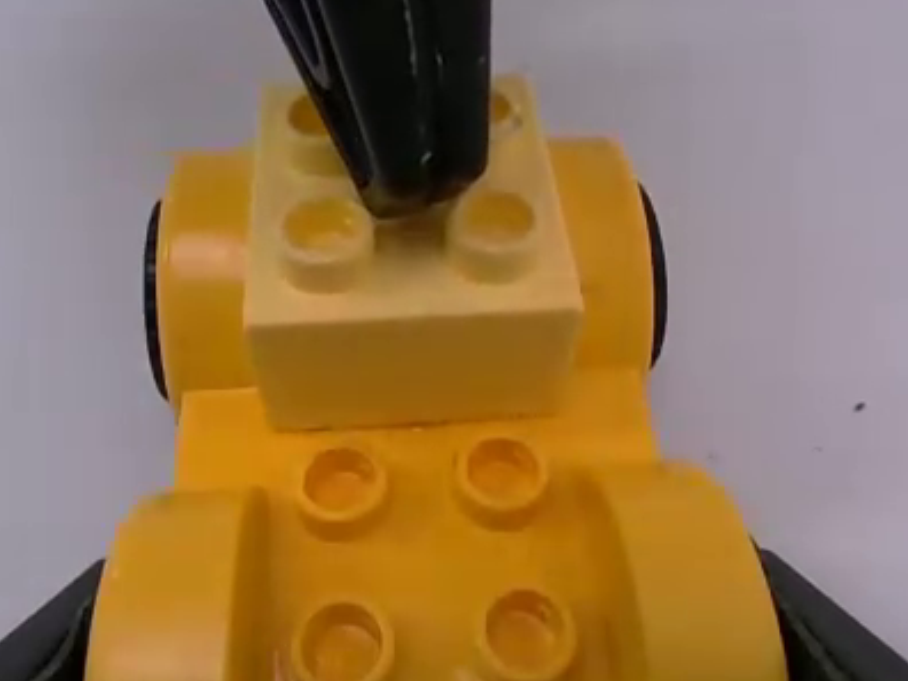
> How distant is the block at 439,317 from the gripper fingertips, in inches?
1.3 inches
